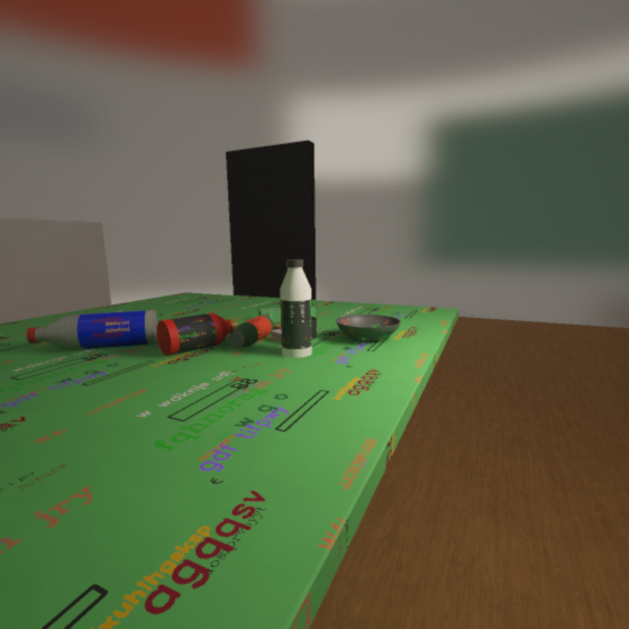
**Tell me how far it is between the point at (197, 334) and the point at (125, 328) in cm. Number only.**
15.2

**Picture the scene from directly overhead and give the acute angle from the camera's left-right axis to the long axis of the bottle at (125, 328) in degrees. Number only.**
16

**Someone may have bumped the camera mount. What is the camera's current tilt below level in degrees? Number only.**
11

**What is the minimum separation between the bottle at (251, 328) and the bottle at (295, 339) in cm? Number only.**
6.4

